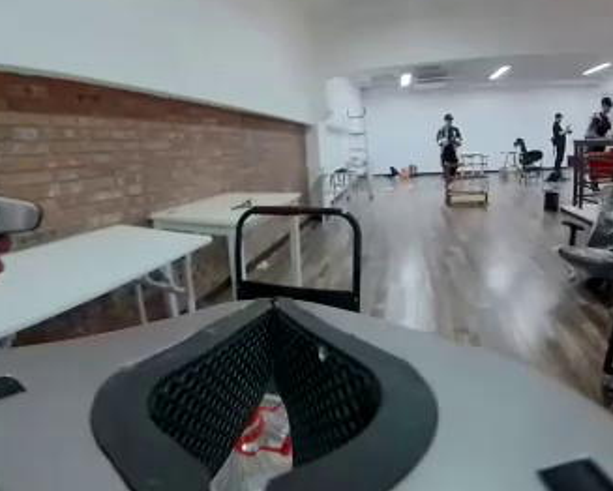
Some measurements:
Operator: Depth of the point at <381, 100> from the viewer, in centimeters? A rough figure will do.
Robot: Somewhere near 499cm.
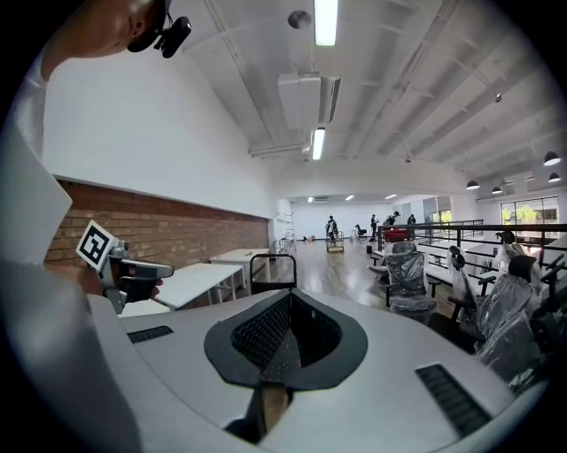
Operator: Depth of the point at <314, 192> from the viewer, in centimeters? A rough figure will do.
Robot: Somewhere near 426cm.
